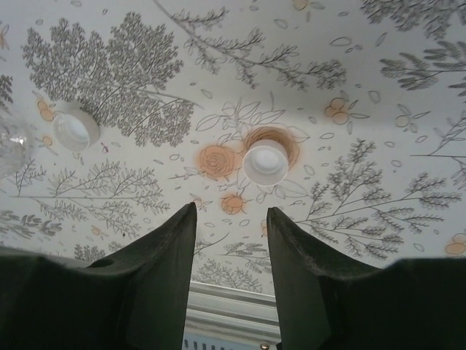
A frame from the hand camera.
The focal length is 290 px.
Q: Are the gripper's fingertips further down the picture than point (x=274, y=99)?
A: Yes.
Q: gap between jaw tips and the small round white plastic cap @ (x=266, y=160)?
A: 6.5 centimetres.
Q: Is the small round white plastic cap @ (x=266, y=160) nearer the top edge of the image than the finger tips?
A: Yes.
